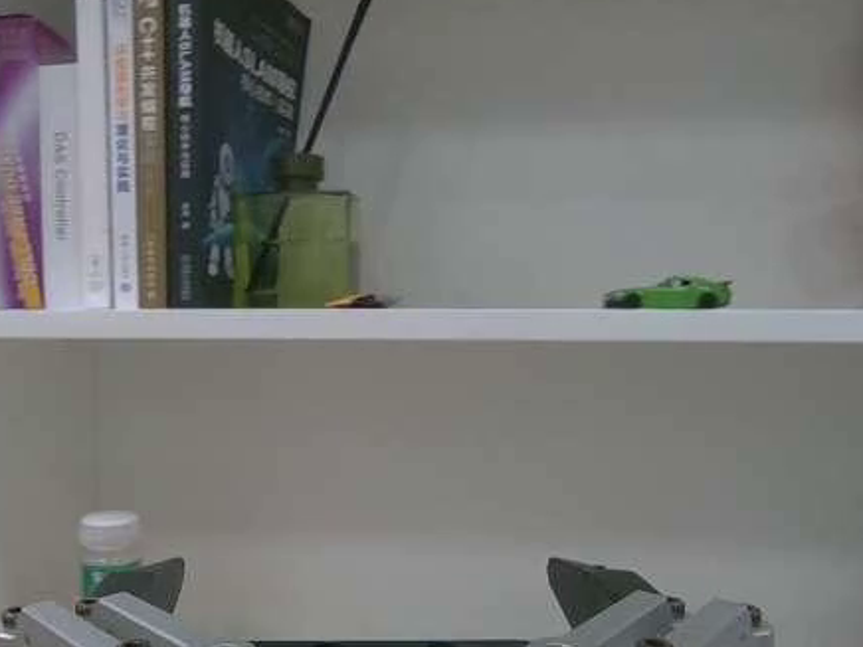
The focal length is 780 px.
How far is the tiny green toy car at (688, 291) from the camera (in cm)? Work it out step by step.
True size: about 7.7 cm
Edges: (612, 291), (731, 291)
Size in pixels = 731 - 612 = 119 px
Distance from the camera = focal length * true size / size in pixels = 780 * 7.7 / 119 = 50.5 cm
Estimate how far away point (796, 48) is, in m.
0.636
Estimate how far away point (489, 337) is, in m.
0.453
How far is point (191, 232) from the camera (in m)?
0.526
